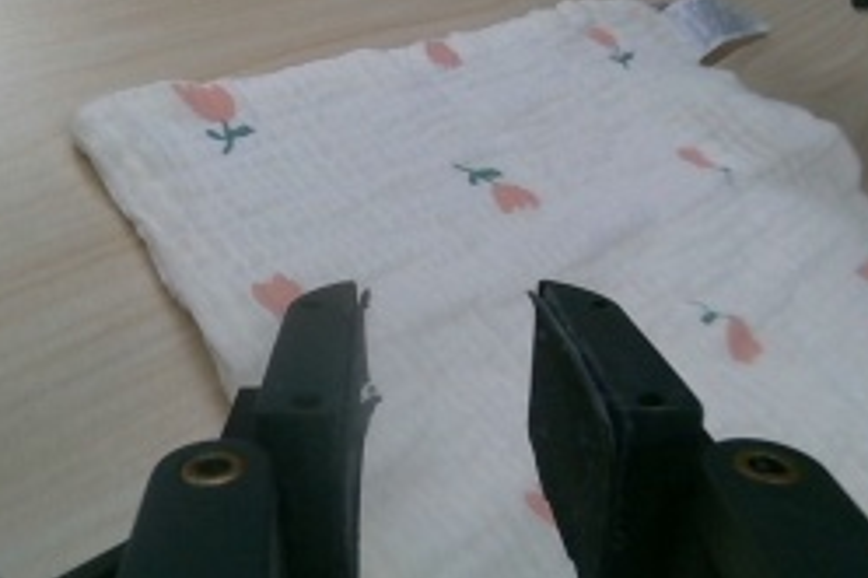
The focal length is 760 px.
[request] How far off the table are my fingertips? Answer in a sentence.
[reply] I'd estimate 6.4 cm.
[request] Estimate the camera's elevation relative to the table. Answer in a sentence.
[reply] The camera is at 15.0 cm.
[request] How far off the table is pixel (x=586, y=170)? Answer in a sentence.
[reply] It's 0.0 cm up.
